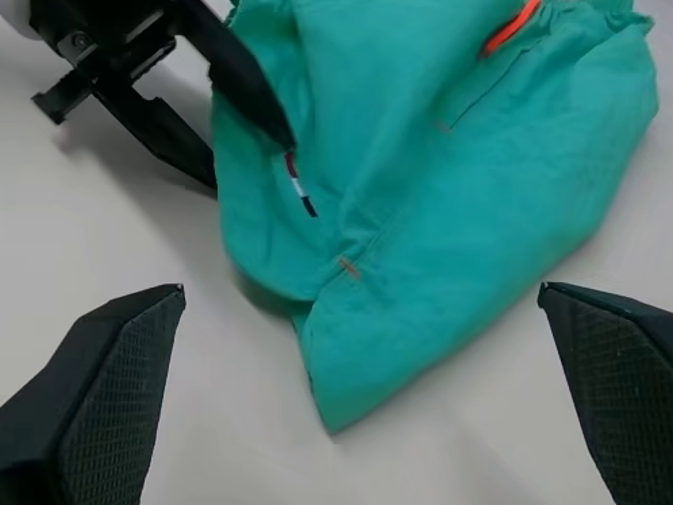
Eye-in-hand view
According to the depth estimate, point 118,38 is 7.9 inches from the camera.
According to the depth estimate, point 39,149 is 9.1 inches from the camera.
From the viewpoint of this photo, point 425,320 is 7.1 inches away.
